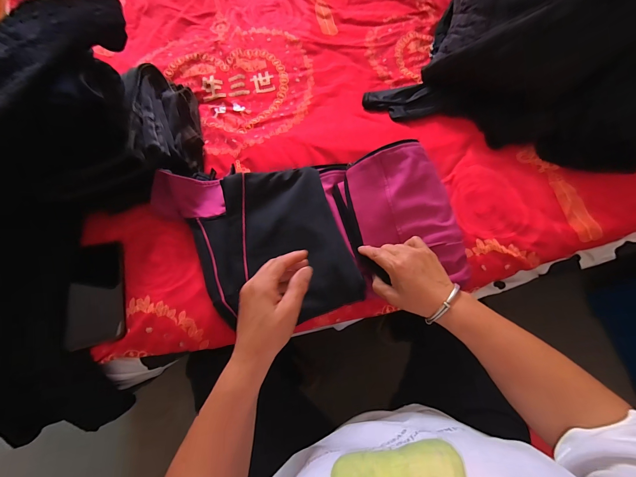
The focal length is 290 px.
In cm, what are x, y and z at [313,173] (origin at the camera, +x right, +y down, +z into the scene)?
(-0.7, -10.9, 48.9)

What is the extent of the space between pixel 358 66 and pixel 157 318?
0.679m

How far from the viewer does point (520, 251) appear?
18.84 inches

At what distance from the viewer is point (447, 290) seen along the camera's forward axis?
362mm

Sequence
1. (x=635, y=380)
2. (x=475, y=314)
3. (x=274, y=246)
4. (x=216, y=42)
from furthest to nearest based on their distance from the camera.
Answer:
(x=635, y=380) → (x=216, y=42) → (x=274, y=246) → (x=475, y=314)

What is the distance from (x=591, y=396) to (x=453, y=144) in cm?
42.8

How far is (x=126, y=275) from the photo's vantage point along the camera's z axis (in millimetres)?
469

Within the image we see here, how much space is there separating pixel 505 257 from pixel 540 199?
127 mm

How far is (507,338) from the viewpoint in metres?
0.323

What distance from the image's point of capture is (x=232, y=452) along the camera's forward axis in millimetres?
286

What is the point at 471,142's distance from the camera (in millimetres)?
558

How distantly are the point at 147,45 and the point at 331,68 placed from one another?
0.462 metres

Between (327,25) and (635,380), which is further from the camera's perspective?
(635,380)

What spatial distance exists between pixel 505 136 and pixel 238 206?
1.710 ft

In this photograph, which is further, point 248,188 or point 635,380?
point 635,380

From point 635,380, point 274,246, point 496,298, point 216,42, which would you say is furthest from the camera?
point 496,298

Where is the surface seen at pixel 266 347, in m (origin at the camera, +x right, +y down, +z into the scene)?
(-0.054, 0.113, 0.301)

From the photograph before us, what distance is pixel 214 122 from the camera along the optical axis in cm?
61.9

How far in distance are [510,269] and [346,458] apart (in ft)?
1.309

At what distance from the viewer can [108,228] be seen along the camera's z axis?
1.574 ft

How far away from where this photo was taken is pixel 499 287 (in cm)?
51.8

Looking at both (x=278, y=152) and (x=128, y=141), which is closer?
(x=128, y=141)

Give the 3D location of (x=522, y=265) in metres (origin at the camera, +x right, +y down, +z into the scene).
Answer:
(0.342, 0.045, 0.485)
